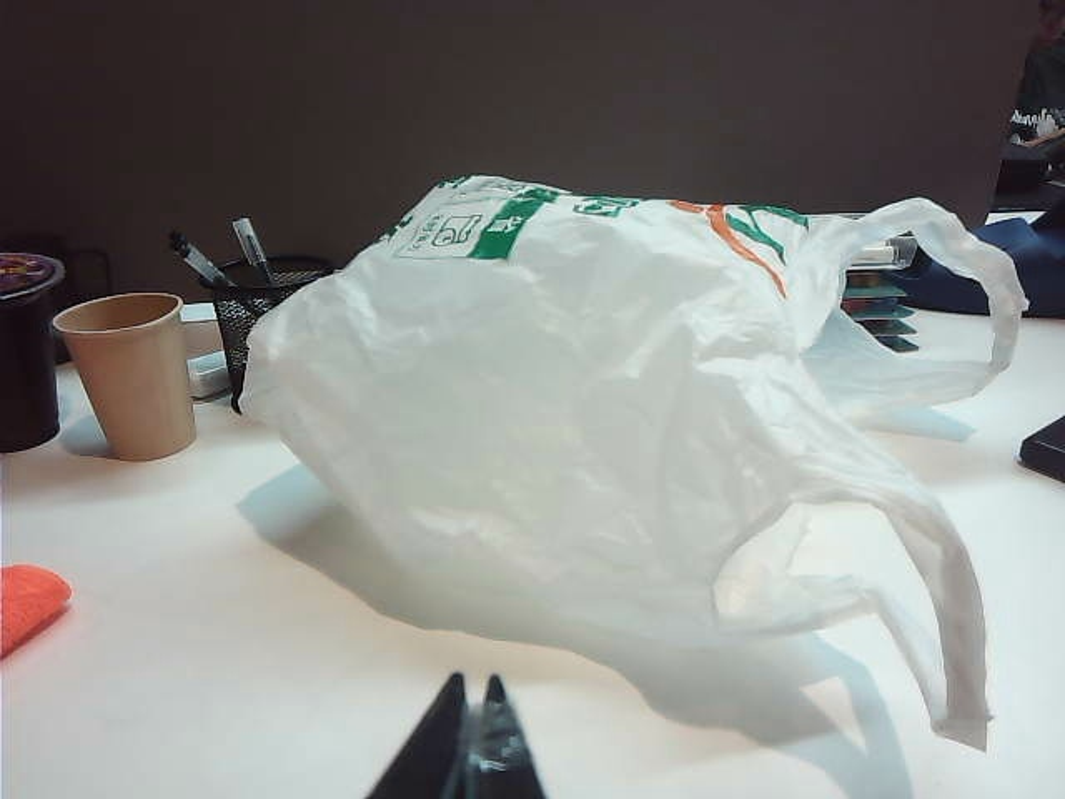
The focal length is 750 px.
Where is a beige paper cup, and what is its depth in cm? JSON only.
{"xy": [132, 375], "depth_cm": 46.7}
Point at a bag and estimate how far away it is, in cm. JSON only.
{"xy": [633, 401], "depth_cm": 30.0}
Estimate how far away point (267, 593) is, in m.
0.374
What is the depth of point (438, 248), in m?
0.366
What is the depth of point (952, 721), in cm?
23.0
